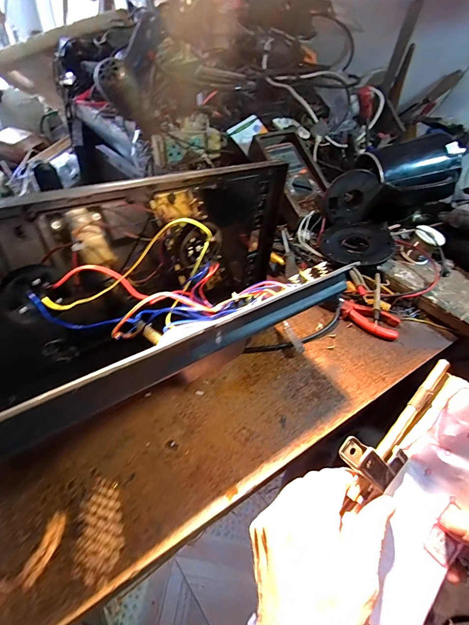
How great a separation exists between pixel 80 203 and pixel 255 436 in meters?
0.275

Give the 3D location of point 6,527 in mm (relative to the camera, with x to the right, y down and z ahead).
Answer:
(-179, 169, 256)

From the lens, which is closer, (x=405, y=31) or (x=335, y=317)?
(x=335, y=317)

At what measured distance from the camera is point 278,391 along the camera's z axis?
1.280 ft

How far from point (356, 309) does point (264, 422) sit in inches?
10.03

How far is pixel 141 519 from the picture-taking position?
275mm

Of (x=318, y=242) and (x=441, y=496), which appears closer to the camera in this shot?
(x=441, y=496)

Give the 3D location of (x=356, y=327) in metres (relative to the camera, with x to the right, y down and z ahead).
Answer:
(0.184, 0.023, 0.495)

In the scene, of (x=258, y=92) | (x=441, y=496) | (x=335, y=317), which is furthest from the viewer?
(x=258, y=92)

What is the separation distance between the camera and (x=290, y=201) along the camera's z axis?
0.638 m

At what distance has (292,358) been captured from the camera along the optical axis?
0.431m

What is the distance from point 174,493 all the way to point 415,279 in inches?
20.06

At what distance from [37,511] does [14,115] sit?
2791 mm

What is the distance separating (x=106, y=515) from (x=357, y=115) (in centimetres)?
114.4

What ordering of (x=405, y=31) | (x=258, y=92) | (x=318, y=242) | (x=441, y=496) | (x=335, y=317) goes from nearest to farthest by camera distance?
(x=441, y=496) < (x=335, y=317) < (x=318, y=242) < (x=405, y=31) < (x=258, y=92)

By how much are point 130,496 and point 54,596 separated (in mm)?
77

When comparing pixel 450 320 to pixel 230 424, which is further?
pixel 450 320

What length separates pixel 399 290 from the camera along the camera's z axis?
54.9 cm

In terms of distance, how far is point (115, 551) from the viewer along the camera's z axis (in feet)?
0.839

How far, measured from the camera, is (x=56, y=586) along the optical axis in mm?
236

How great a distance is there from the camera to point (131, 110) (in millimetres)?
536

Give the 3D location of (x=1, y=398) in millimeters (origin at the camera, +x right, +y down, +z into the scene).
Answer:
(-225, 83, 315)

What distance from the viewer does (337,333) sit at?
482 millimetres
